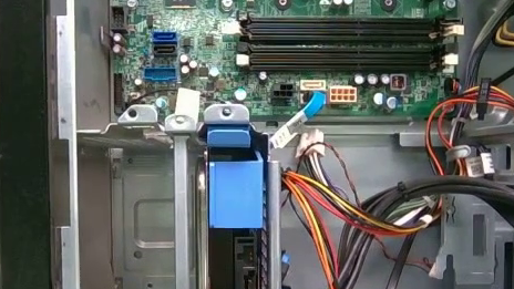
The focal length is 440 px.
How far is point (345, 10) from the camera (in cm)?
31.1
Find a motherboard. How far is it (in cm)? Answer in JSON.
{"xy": [255, 8], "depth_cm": 31.0}
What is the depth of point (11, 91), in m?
0.154
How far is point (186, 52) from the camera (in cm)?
31.1
